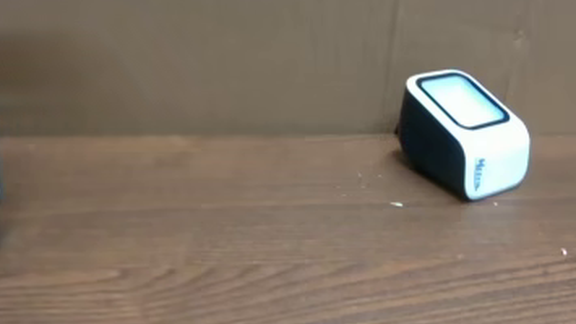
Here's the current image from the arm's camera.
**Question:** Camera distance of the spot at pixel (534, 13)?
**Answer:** 58.3 cm

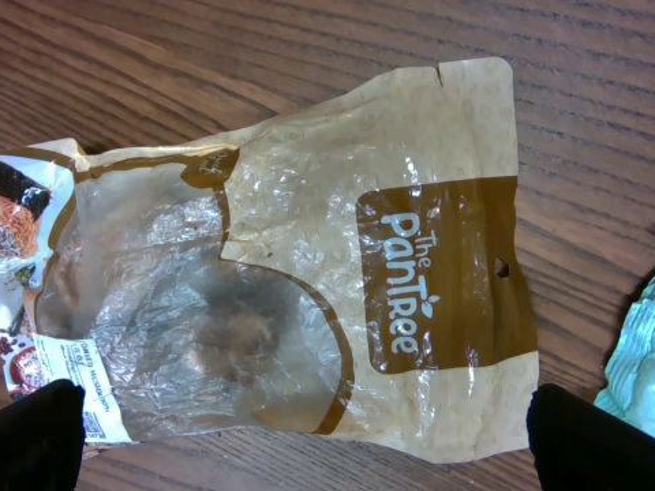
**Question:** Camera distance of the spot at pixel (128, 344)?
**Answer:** 16.7 cm

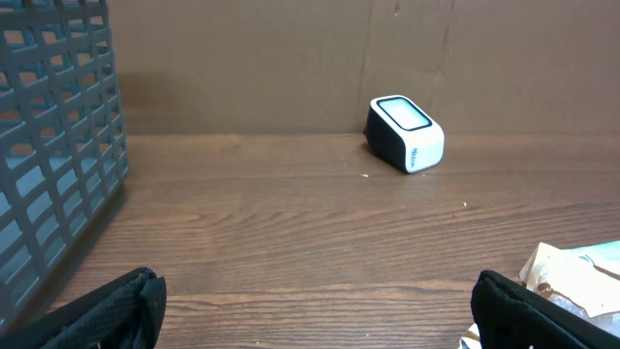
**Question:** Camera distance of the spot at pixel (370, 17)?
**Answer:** 53.1 cm

